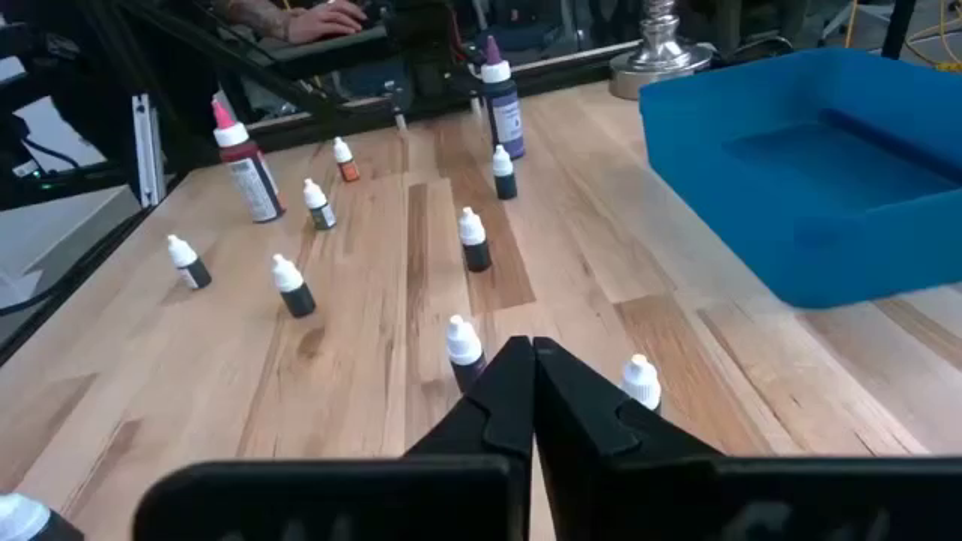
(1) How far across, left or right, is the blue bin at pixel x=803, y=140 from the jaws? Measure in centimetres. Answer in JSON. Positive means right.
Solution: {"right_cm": 27.2}
